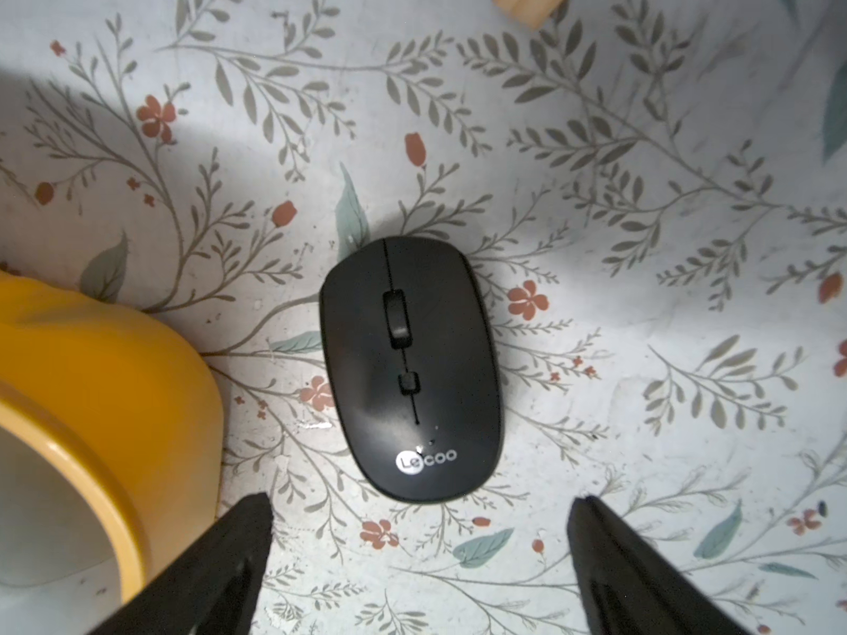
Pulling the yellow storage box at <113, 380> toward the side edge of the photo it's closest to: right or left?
left
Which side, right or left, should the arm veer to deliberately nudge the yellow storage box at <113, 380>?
left
